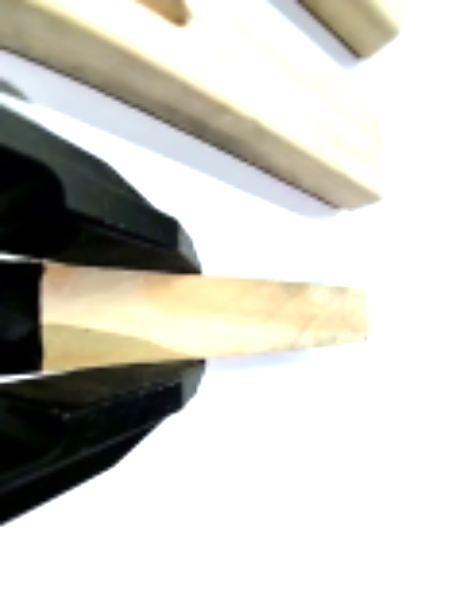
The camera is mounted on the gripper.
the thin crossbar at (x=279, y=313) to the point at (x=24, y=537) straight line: 112 millimetres
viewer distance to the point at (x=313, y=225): 133 millimetres
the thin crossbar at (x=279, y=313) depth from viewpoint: 114 millimetres
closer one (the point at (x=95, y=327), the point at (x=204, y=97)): The point at (x=95, y=327)
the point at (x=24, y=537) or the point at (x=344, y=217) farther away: The point at (x=344, y=217)
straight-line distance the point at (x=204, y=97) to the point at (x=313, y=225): 70 millimetres
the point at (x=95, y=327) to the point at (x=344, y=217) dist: 127 millimetres
